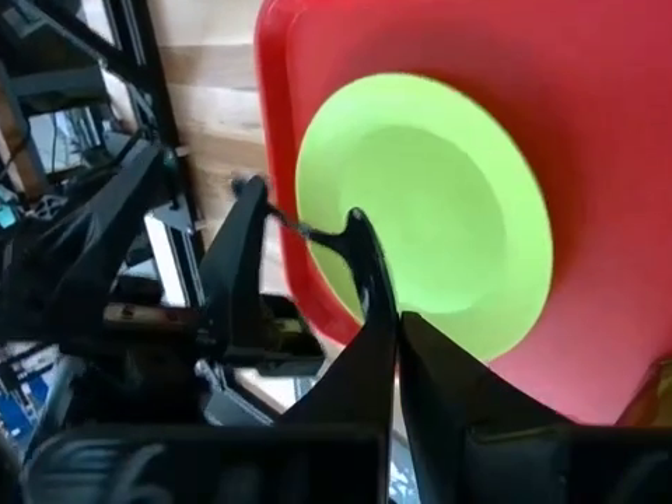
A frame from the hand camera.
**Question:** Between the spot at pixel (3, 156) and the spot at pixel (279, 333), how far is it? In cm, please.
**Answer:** I get 160.2 cm.

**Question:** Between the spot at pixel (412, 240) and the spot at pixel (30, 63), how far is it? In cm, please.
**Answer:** I get 166.4 cm.

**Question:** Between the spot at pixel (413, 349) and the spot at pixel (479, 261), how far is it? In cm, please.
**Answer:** I get 28.4 cm.

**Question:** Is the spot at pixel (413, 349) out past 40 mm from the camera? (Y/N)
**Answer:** Y.

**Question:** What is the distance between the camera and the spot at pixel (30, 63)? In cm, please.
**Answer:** 152.1 cm, roughly.

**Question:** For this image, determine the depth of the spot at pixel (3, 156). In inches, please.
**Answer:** Roughly 57.0 in.

